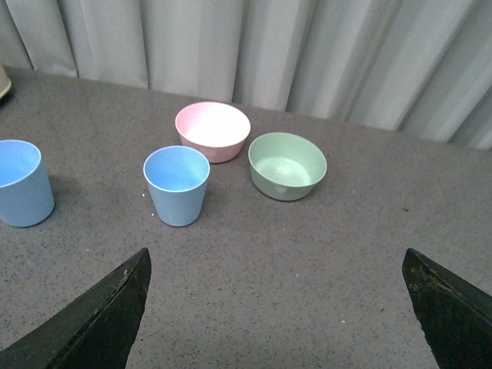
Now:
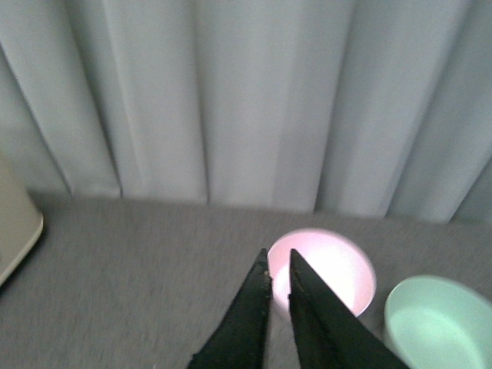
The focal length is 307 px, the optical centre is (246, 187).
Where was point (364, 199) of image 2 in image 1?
[267, 94]
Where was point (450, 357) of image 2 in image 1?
[291, 181]
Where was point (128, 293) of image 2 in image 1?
[79, 133]
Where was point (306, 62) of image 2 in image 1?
out of view
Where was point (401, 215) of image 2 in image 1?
[298, 112]
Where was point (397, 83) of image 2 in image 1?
out of view
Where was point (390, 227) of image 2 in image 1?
[285, 117]
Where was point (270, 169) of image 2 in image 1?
[195, 60]
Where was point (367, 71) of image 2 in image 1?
out of view
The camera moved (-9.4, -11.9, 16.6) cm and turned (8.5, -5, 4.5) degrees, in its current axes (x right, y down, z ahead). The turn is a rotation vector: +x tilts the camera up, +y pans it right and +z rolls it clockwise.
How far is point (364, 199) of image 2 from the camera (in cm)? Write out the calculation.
Match in image 1: (267, 94)
Lens distortion: small
With the camera's turn undone = (267, 94) rotated by (-8.5, 5, -4.5) degrees = (288, 139)
Disparity in x = 288 - 364 = -76 px
Pixels from centre = 288 - 246 = 42 px
Depth = (focal length * move right - pixels from centre * move ahead) / disparity = (307 * (-9.4) - 42 * 16.6) / (-76) = (-2885.8 - 697.2) / (-76) = -3583 / (-76) = 47.1 cm
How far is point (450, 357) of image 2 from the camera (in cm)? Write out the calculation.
Match in image 1: (291, 181)
Lens distortion: small
With the camera's turn undone = (291, 181) rotated by (-8.5, 5, -4.5) degrees = (320, 222)
Disparity in y = 222 - 357 = -135 px
Pixels from centre = 222 - 187 = 35 px
Depth = (focal length * move down - pixels from centre * move ahead) / disparity = (307 * (-11.9) - 35 * 16.6) / (-135) = (-3653.3 - 581) / (-135) = -4234.3 / (-135) = 31.4 cm
